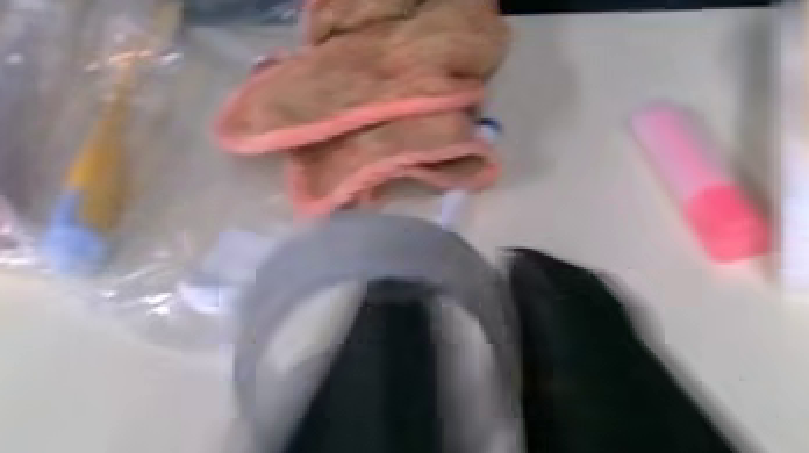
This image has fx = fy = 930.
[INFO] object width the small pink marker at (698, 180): 2.6 cm
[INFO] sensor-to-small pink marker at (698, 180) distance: 42.0 cm
